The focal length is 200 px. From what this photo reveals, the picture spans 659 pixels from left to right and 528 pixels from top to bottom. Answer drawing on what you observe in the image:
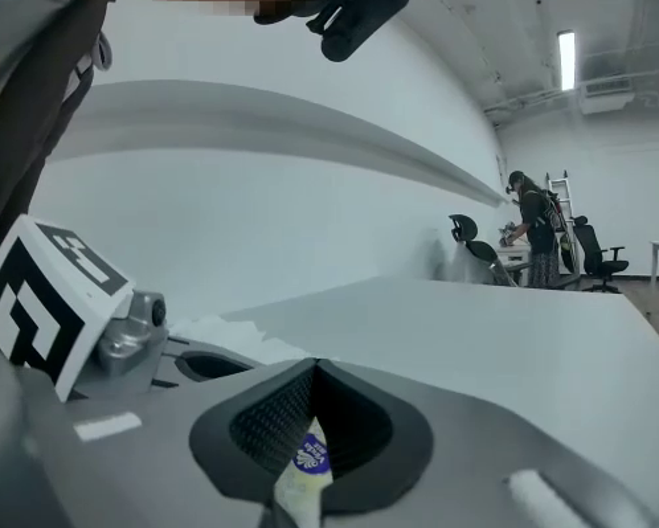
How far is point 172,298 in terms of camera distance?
542 millimetres

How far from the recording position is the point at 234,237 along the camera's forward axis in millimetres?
654

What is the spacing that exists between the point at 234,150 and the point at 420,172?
1.213 meters

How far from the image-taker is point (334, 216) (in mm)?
882

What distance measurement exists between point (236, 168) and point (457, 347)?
83.7cm

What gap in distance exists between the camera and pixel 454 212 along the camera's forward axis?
1.600 metres

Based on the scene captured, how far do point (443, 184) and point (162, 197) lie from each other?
1.864 metres

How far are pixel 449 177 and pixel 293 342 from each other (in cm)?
188.2

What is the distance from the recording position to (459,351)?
319 mm

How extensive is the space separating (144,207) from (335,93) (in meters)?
0.837

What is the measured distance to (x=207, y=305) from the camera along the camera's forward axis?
1.983ft

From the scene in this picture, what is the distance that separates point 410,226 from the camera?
47.50 inches

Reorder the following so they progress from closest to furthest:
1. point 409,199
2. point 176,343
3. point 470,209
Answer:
1. point 176,343
2. point 409,199
3. point 470,209

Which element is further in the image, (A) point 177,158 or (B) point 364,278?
(B) point 364,278

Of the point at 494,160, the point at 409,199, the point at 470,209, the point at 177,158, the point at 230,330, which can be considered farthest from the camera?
the point at 494,160

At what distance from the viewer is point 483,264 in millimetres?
1025

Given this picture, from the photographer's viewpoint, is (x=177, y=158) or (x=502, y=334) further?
(x=177, y=158)

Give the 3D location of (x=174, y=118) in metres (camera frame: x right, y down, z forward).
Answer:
(-0.551, -0.519, 0.499)

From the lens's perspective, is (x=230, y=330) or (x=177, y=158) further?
(x=177, y=158)

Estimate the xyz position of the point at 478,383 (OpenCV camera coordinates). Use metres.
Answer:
(0.224, 0.179, 0.234)

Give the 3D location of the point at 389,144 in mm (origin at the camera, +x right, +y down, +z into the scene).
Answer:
(347, -681, 1017)

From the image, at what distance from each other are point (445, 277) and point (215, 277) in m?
1.589

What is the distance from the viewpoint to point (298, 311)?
627mm
